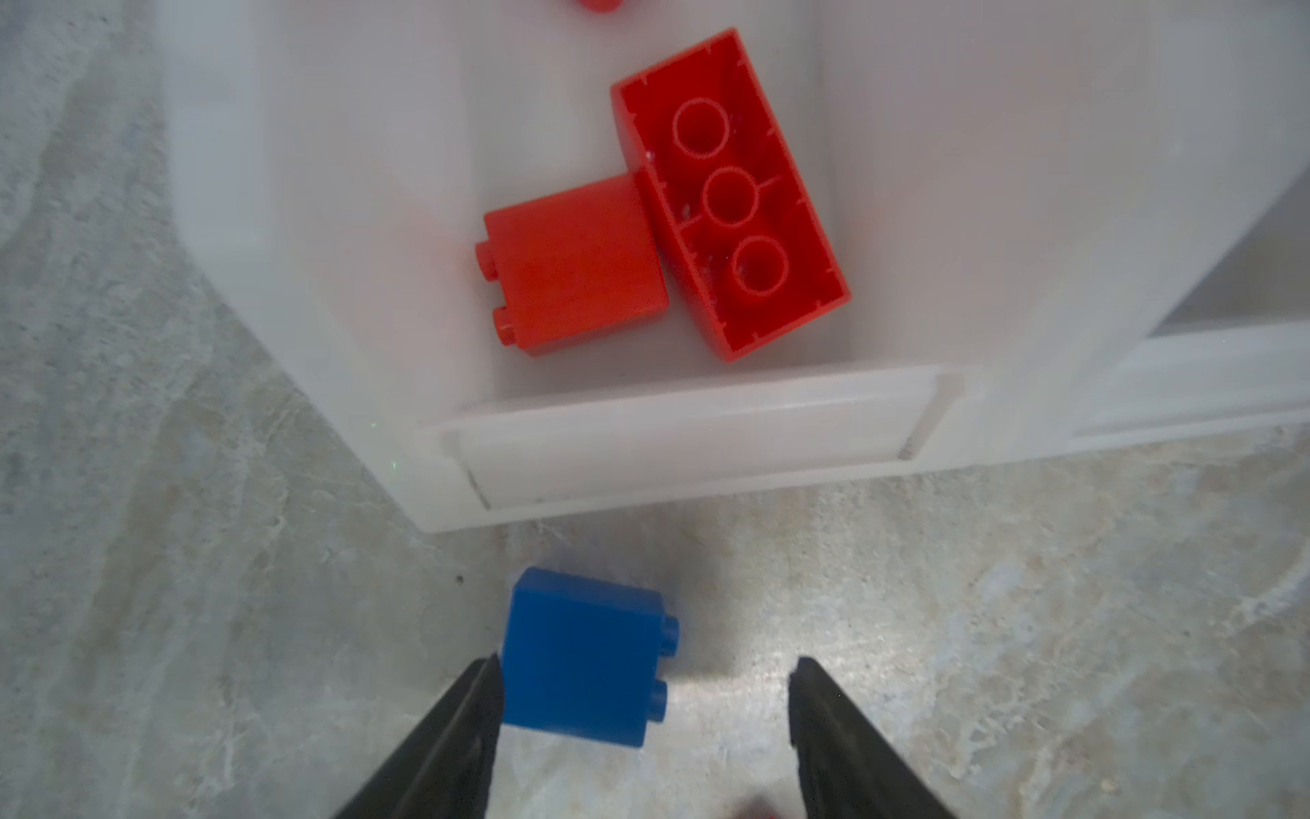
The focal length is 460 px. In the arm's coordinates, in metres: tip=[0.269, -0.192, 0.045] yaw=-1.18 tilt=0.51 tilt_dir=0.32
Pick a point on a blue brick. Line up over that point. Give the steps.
Blue brick: pixel (585, 663)
Where the gripper would land: (644, 639)
Gap right in the image ≈ -0.014 m
Gap up in the image ≈ -0.006 m
Image right, in the arm's axes = (cos(yaw), sin(yaw)) = (cos(-1.18), sin(-1.18)) = (0.381, -0.925)
Image up, in the arm's axes = (-sin(yaw), cos(yaw)) = (0.925, 0.381)
Move = gap right × image right + gap up × image up = -0.014 × (0.381, -0.925) + (-0.006) × (0.925, 0.381) = (-0.011, 0.011) m
Goal = tip + move = (0.269, -0.192) + (-0.011, 0.011) = (0.258, -0.181) m
Length of the move = √((-0.011)² + 0.011²) = 0.016 m
Lined up before the move (within 0.02 m)? 0.016 < 0.02, so yes
